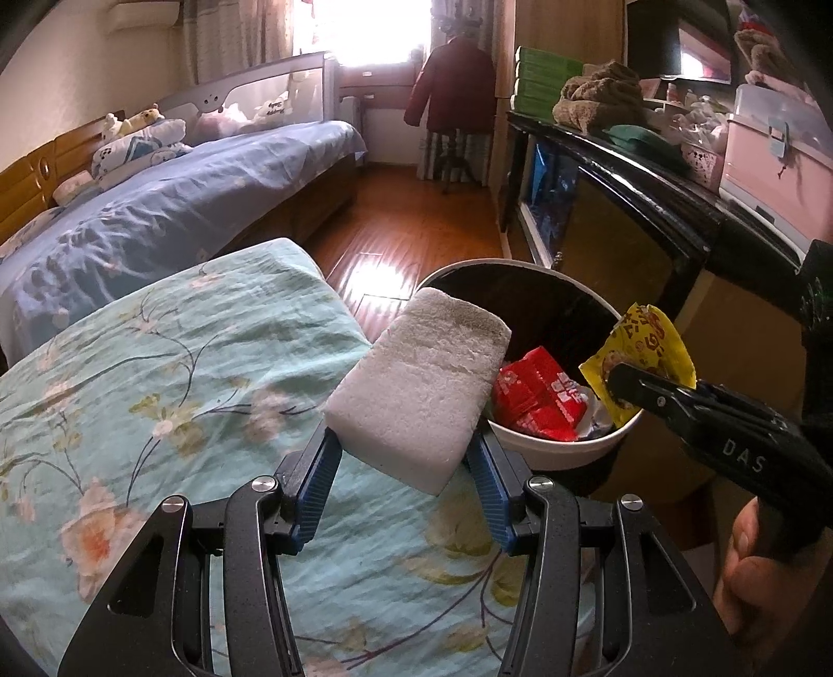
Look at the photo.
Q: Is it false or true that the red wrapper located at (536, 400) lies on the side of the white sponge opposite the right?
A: false
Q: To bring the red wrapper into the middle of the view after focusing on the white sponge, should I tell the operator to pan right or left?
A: right
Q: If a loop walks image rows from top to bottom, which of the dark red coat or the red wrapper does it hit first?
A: the dark red coat
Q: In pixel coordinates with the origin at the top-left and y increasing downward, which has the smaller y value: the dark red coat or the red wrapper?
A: the dark red coat
